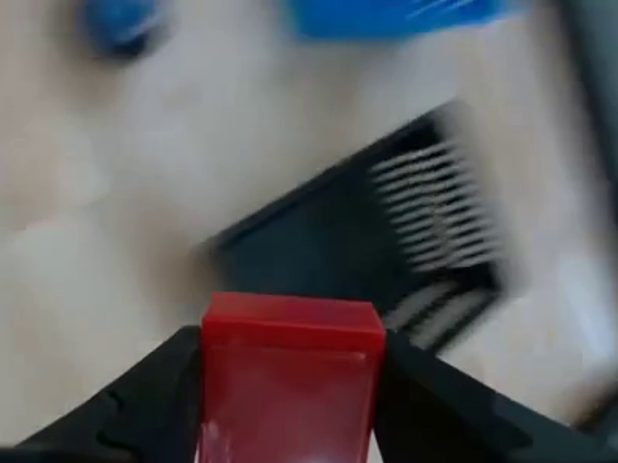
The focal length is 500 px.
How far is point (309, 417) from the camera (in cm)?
9.3
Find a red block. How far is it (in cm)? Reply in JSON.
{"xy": [292, 348], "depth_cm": 9.0}
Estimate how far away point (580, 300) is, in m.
0.395
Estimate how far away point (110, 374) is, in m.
0.242
